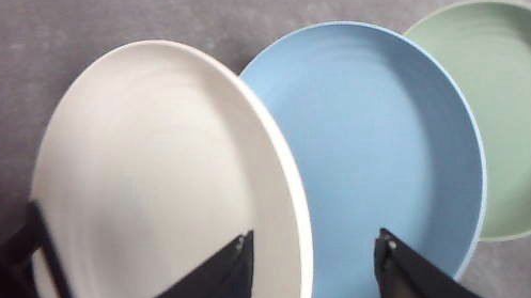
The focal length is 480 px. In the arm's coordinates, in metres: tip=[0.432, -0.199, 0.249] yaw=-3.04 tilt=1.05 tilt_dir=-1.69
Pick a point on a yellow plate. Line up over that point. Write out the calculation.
Yellow plate: at (159, 201)
Going straight down, the gripper lands: below the picture
Error right in the picture: about -0.041 m
Error up in the picture: about 0.078 m
Picture right, in the arm's axes = (cos(yaw), sin(yaw)) = (cos(-3.04), sin(-3.04)) = (-0.995, -0.101)
Picture up, in the arm's axes = (-sin(yaw), cos(yaw)) = (0.101, -0.995)
Move = error right * picture right + error up * picture up = -0.041 * (-0.995, -0.101) + 0.078 * (0.101, -0.995) = (0.049, -0.073) m
Target = tip + move = (0.432, -0.199) + (0.049, -0.073) = (0.481, -0.272) m
Distance to move = sqrt(0.049^2 + (-0.073)^2) = 0.088 m
Lined up to begin with (within 0.02 m)? 0.088 >= 0.02, so no
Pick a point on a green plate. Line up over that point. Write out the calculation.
Green plate: at (521, 127)
Going straight down, the gripper lands: below the picture
Error right in the picture: about 0.227 m
Error up in the picture: about 0.198 m
Picture right, in the arm's axes = (cos(yaw), sin(yaw)) = (cos(-3.04), sin(-3.04)) = (-0.995, -0.101)
Picture up, in the arm's axes = (-sin(yaw), cos(yaw)) = (0.101, -0.995)
Move = error right * picture right + error up * picture up = 0.227 * (-0.995, -0.101) + 0.198 * (0.101, -0.995) = (-0.206, -0.220) m
Target = tip + move = (0.432, -0.199) + (-0.206, -0.220) = (0.226, -0.419) m
Distance to move = sqrt((-0.206)^2 + (-0.220)^2) = 0.301 m
Lined up to begin with (within 0.02 m)? 0.301 >= 0.02, so no
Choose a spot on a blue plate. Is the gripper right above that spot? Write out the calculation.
Blue plate: at (377, 149)
Going straight down, the gripper lands: below the picture
Error right in the picture: about 0.086 m
Error up in the picture: about 0.133 m
Picture right, in the arm's axes = (cos(yaw), sin(yaw)) = (cos(-3.04), sin(-3.04)) = (-0.995, -0.101)
Picture up, in the arm's axes = (-sin(yaw), cos(yaw)) = (0.101, -0.995)
Move = error right * picture right + error up * picture up = 0.086 * (-0.995, -0.101) + 0.133 * (0.101, -0.995) = (-0.072, -0.141) m
Target = tip + move = (0.432, -0.199) + (-0.072, -0.141) = (0.360, -0.340) m
Distance to move = sqrt((-0.072)^2 + (-0.141)^2) = 0.158 m
Lined up (within 0.02 m)? 0.158 >= 0.02, so no
